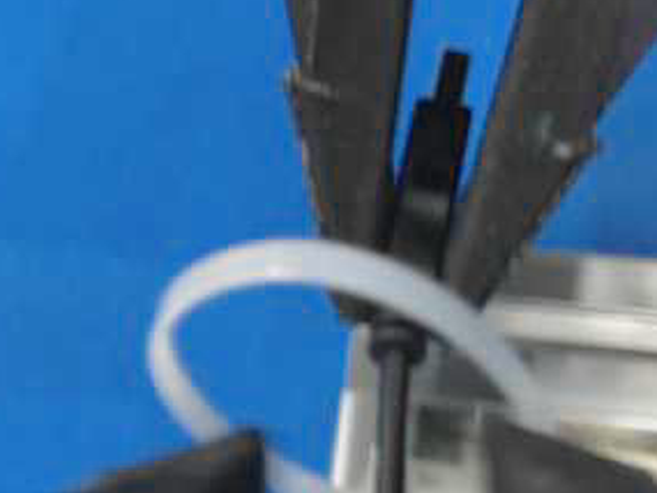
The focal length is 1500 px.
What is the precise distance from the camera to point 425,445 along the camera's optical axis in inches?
7.33

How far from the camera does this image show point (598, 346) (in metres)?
0.198

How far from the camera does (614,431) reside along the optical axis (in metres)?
0.190

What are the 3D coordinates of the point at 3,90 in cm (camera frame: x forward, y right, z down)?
(27.0, -5.7, -2.7)

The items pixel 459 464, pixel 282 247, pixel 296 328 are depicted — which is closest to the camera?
pixel 282 247

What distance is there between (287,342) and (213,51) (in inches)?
2.58

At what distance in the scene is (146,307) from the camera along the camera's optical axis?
23.9 cm

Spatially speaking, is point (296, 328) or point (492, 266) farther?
point (296, 328)

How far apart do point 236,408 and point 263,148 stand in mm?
53

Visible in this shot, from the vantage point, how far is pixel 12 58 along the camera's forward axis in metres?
0.275

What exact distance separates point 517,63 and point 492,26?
146mm

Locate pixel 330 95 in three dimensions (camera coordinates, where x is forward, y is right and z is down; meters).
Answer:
(0.140, 0.000, -0.014)

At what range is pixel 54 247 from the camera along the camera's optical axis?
0.247 metres

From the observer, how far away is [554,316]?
0.200 metres

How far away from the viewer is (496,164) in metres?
0.139

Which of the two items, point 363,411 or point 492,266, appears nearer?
point 492,266

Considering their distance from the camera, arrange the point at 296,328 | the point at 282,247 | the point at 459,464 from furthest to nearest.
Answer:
1. the point at 296,328
2. the point at 459,464
3. the point at 282,247

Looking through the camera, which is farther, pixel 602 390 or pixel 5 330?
pixel 5 330

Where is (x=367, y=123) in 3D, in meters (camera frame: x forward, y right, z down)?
(0.141, 0.004, -0.011)

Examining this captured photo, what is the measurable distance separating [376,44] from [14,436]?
0.112 m

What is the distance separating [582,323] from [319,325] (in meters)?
0.051

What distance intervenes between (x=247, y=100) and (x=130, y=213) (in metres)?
0.031

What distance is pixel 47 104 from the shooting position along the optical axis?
10.51 inches
